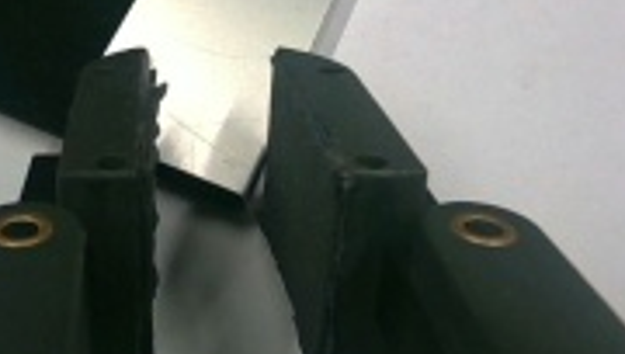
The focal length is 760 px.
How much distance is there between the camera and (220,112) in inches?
4.18

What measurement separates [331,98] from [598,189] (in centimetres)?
5.2

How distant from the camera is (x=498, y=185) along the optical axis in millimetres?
121

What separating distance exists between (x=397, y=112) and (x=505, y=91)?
0.02 metres

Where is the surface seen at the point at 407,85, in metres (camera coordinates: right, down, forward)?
(0.015, -0.015, 0.126)

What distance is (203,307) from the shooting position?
0.346ft

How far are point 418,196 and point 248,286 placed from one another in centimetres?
3.6

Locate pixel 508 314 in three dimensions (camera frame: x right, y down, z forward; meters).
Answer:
(0.016, 0.011, 0.067)

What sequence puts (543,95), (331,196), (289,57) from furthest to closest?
(543,95) > (289,57) > (331,196)

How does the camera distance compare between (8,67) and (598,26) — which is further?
(598,26)

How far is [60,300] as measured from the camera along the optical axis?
62 millimetres

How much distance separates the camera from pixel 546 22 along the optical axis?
135mm

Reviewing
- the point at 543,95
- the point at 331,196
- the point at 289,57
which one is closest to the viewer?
the point at 331,196

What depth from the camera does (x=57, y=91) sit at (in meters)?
0.10

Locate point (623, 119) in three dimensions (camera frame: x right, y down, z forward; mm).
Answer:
(47, -9, 129)

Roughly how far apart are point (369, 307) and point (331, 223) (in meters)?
0.01

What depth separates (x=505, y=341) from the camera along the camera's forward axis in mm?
64

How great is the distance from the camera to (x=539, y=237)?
0.256 feet

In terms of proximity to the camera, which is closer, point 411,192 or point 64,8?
point 411,192

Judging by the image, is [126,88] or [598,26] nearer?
[126,88]

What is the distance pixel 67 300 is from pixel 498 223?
0.140 ft

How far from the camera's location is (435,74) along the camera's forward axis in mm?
127

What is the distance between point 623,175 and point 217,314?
65 millimetres
